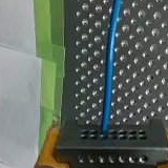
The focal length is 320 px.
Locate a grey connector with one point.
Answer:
(112, 142)

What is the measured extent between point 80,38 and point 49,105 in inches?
5.06

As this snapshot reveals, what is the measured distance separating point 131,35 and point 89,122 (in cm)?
15.3

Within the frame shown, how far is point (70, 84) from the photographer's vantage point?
47.6 centimetres

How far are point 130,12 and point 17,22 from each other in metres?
0.186

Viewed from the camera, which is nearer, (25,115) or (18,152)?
(25,115)

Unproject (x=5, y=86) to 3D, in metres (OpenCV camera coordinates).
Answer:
(-0.133, 0.005, 0.555)

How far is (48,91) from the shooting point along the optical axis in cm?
50.3

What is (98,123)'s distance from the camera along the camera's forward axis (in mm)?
473

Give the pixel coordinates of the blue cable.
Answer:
[110, 59]

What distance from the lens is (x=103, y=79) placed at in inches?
17.56

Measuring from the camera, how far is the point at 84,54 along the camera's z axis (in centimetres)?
44.8

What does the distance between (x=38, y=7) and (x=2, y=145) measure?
287 mm

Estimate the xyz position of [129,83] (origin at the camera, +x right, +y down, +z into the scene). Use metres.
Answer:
(0.062, -0.001, 0.427)

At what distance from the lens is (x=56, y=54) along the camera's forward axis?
0.473 m

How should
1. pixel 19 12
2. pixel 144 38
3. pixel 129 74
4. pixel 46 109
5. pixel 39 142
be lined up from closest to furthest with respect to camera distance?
pixel 144 38, pixel 129 74, pixel 19 12, pixel 46 109, pixel 39 142

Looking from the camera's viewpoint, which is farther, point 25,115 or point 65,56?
point 25,115

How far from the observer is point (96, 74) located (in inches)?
17.67

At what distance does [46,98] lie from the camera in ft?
1.670
